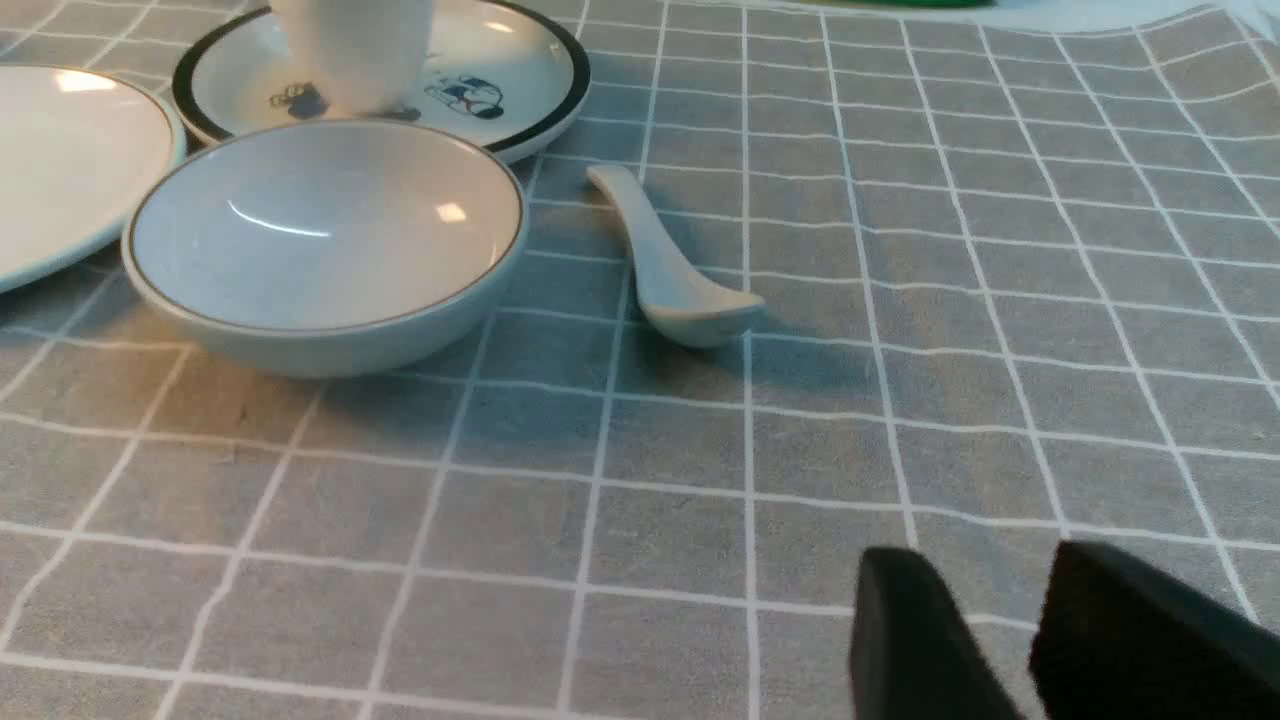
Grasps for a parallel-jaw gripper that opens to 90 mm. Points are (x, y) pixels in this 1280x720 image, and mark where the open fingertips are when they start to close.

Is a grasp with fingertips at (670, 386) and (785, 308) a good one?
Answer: Yes

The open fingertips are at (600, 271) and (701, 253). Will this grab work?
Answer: Yes

